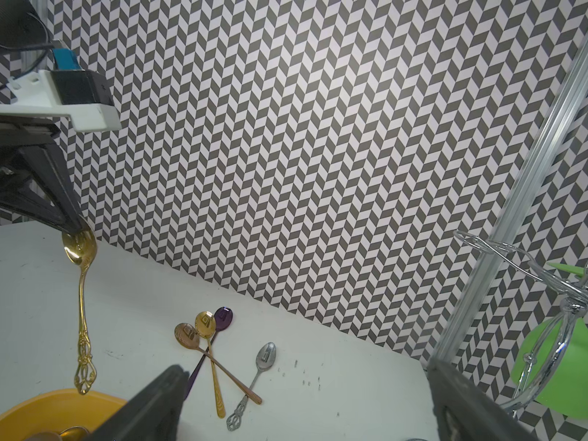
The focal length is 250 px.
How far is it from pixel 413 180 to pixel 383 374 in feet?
1.36

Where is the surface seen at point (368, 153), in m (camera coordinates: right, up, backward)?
(0.171, 0.143, -0.577)

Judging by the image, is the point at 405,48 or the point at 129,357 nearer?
the point at 129,357

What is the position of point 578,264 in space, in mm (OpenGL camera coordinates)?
(464, -68, -414)

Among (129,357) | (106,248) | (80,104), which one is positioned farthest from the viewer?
(106,248)

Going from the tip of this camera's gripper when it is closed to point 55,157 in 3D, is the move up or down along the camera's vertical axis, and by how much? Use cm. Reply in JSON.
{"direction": "up", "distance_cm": 11.2}

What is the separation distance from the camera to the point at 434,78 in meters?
0.53

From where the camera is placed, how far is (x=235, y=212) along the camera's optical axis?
2.092 ft

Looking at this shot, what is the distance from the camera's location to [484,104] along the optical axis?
533 millimetres

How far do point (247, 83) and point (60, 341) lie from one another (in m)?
0.58

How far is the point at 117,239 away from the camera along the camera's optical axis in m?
0.70

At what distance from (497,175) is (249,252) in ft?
1.95

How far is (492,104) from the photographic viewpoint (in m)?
0.53

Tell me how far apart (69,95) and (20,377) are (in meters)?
0.36

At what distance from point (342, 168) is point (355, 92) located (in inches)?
6.06

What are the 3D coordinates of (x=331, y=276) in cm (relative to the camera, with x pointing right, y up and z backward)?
(9.8, -13.8, -64.1)

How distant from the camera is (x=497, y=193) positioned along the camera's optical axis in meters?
0.56

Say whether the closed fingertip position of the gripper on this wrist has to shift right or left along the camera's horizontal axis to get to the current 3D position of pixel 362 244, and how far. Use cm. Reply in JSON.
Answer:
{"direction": "right", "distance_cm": 16.7}

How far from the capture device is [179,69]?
58.6 cm

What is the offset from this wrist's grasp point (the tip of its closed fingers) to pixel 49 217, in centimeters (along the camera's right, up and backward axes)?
(-24.7, 5.7, -14.7)

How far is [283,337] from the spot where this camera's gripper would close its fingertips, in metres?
0.51

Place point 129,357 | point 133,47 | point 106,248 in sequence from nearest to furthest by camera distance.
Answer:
1. point 129,357
2. point 133,47
3. point 106,248

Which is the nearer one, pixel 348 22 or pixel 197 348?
pixel 197 348

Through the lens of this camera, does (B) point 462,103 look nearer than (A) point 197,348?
No

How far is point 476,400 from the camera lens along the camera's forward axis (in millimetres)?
70

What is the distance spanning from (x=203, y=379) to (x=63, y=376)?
0.19m

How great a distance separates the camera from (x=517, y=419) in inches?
14.76
